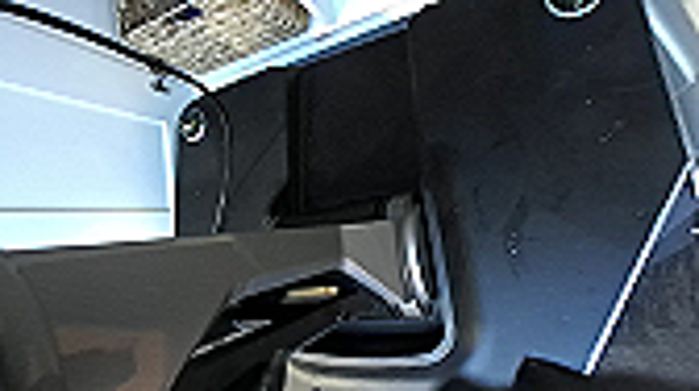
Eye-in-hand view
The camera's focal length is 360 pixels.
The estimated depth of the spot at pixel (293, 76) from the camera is 22 in.
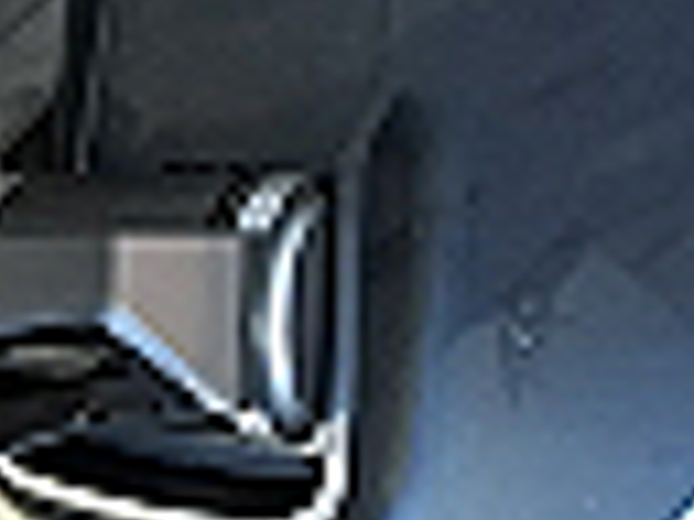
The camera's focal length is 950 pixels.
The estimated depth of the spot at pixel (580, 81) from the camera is 18 in.
